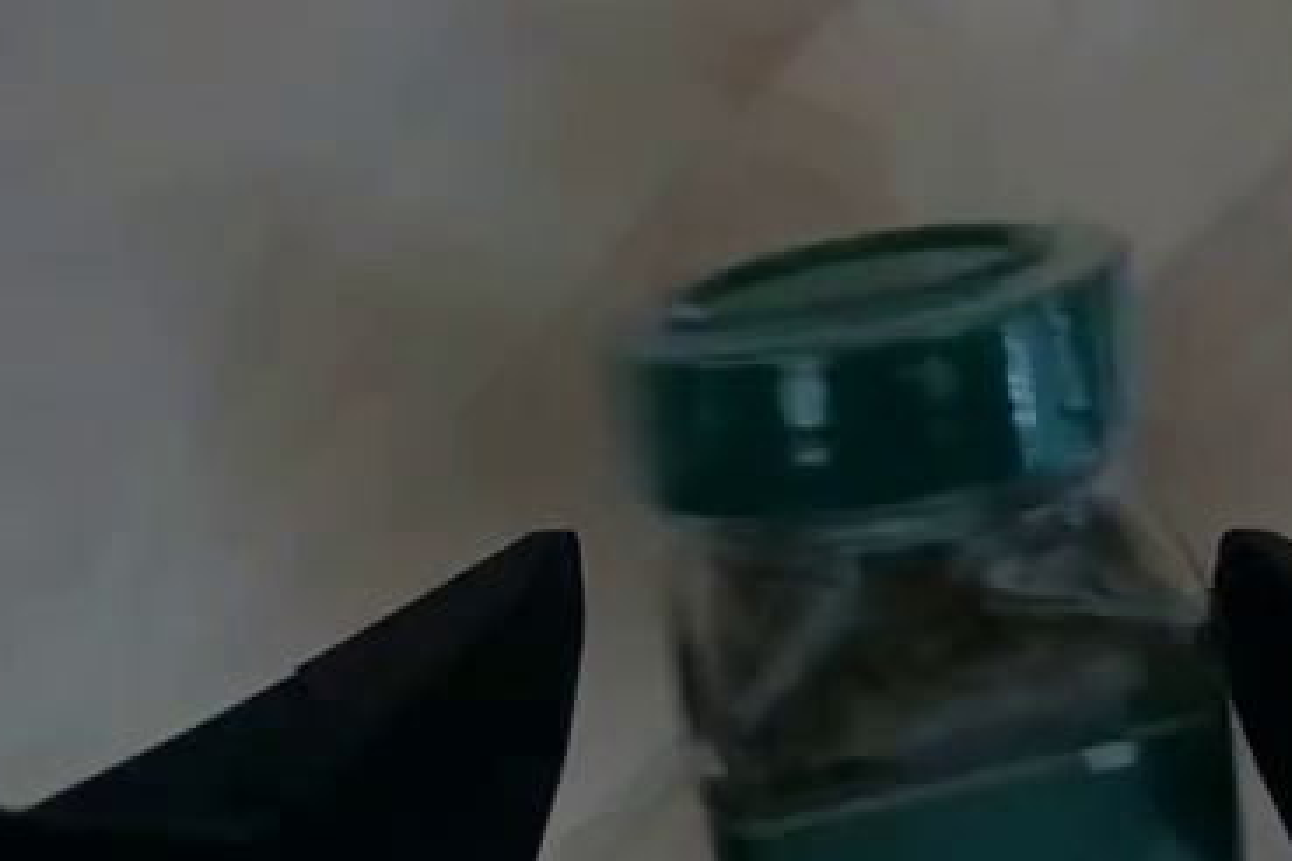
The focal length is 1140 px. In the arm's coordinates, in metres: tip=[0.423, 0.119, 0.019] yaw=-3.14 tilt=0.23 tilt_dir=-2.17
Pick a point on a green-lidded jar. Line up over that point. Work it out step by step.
Green-lidded jar: pixel (887, 505)
Where the gripper would land: (904, 578)
Error right in the image ≈ -0.007 m
Error up in the image ≈ 0.015 m
Image right, in the arm's axes = (cos(yaw), sin(yaw)) = (cos(-3.14), sin(-3.14)) = (-1.000, -0.002)
Image up, in the arm's axes = (-sin(yaw), cos(yaw)) = (0.002, -1.000)
Move = error right × image right + error up × image up = -0.007 × (-1.000, -0.002) + 0.015 × (0.002, -1.000) = (0.007, -0.015) m
New position = tip + move = (0.423, 0.119) + (0.007, -0.015) = (0.430, 0.104) m
Distance to move = √(0.007² + (-0.015)²) = 0.017 m
Lined up to begin with (within 0.02 m)? 0.017 < 0.02, so yes
